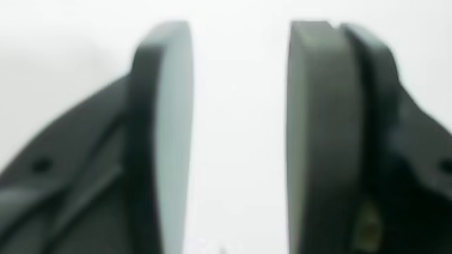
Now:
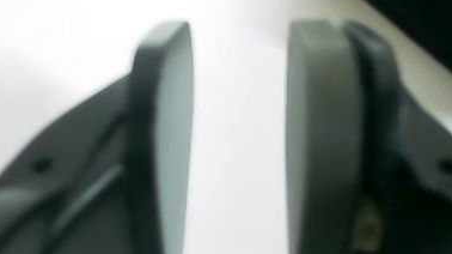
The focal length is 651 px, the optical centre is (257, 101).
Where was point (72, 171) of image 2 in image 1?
on the gripper
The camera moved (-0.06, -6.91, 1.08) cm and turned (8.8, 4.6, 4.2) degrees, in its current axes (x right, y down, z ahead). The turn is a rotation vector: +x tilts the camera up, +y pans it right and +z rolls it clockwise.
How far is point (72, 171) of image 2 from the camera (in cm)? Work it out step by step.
In image 1: it moves with the camera, so can't triangulate
Estimated depth: about 8.3 cm
